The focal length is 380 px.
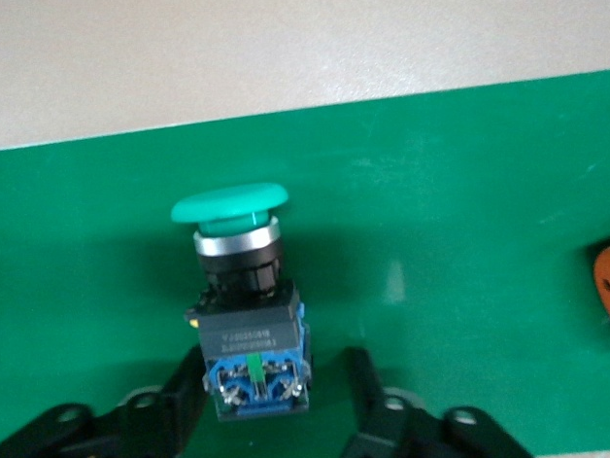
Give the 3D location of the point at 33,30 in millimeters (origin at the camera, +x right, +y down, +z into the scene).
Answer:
(-149, -109, 207)

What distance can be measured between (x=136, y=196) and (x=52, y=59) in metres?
0.130

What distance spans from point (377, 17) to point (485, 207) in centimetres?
12.4

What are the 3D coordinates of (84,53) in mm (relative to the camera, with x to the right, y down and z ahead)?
(-122, -97, 207)

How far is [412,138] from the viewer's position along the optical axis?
13.7 centimetres

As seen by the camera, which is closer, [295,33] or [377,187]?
[377,187]

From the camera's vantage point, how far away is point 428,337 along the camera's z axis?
14.6 centimetres

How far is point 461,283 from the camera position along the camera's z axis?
0.143m

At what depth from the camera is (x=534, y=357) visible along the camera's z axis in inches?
5.72

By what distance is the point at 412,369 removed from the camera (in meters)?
0.147

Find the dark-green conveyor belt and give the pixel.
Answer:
(461, 210)

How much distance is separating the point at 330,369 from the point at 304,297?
0.103 feet

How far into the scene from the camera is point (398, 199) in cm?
14.0

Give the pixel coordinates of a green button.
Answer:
[248, 288]

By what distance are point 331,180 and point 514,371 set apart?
0.104m

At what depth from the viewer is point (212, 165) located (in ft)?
0.459

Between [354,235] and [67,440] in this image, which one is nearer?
[67,440]

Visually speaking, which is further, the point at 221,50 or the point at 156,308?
the point at 221,50

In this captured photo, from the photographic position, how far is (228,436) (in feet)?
0.501

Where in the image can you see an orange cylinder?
[606, 284]
